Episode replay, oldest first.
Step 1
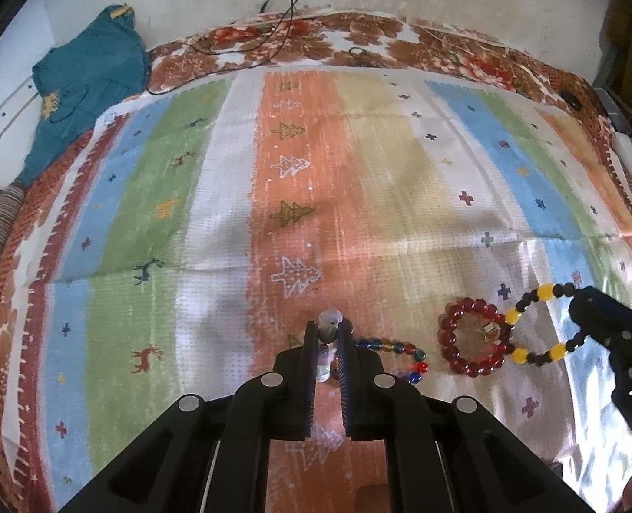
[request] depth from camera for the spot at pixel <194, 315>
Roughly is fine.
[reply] about 8 inches
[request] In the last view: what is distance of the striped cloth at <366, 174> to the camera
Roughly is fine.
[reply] about 11 inches
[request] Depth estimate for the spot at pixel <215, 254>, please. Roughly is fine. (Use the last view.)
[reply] about 9 inches
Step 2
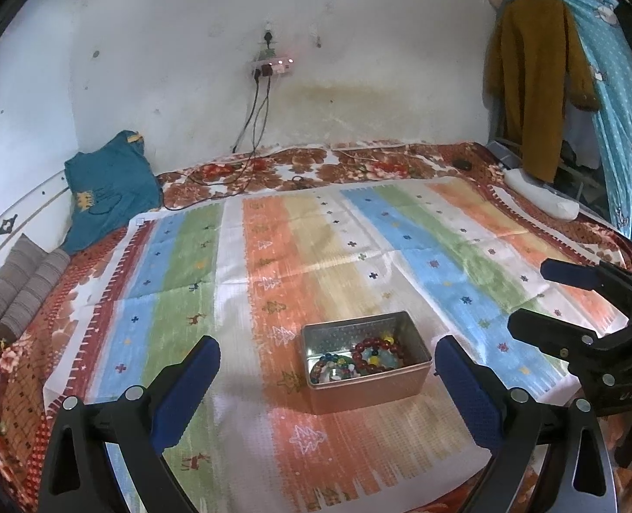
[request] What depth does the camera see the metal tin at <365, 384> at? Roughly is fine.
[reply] about 10 inches
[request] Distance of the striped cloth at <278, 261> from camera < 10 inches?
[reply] no
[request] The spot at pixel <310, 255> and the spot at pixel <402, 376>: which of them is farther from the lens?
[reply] the spot at pixel <310, 255>
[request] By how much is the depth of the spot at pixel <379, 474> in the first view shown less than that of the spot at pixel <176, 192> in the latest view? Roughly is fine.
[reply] 29 inches
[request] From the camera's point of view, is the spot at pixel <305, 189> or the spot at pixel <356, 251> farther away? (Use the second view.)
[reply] the spot at pixel <305, 189>
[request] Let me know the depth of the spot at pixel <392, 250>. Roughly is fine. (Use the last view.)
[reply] about 22 inches
